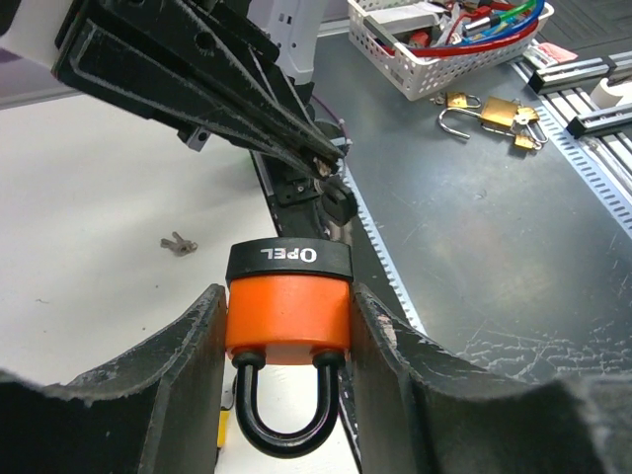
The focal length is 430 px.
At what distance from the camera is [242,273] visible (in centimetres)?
14.7

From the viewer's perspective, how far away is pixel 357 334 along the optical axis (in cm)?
12.4

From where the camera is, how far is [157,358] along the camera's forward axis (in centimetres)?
8.3

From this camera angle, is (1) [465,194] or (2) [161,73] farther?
(1) [465,194]

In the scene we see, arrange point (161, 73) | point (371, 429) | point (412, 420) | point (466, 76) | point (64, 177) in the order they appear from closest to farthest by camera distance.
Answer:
point (412, 420) → point (371, 429) → point (161, 73) → point (64, 177) → point (466, 76)

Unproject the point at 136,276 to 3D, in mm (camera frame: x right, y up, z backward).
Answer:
(-230, -50, -534)

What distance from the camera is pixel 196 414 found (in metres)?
0.09

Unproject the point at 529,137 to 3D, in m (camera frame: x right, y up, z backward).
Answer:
(0.337, 0.157, -0.687)

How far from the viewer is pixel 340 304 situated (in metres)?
0.14

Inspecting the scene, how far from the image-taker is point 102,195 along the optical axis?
594 millimetres

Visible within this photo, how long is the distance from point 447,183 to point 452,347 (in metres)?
0.25

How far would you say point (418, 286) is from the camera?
551 millimetres

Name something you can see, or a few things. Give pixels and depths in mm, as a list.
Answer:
- orange padlock (288, 308): 138 mm
- white basket (452, 44): 718 mm

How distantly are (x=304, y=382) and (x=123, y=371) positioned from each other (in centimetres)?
43.1

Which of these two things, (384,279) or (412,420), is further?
(384,279)

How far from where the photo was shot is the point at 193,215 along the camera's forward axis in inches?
23.11

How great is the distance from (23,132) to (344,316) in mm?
712

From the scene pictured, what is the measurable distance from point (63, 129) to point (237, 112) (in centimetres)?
59.3
